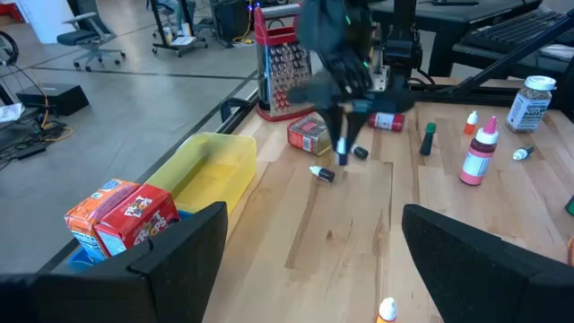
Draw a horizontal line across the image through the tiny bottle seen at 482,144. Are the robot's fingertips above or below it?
below
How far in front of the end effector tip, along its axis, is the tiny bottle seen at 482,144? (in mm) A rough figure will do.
282 mm
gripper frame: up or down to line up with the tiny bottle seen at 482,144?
down
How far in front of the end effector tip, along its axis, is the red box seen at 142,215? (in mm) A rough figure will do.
172 mm
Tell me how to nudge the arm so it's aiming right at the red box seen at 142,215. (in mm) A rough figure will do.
left 166 mm and down 99 mm
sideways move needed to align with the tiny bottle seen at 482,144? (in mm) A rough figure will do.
right 252 mm
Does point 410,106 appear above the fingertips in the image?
yes
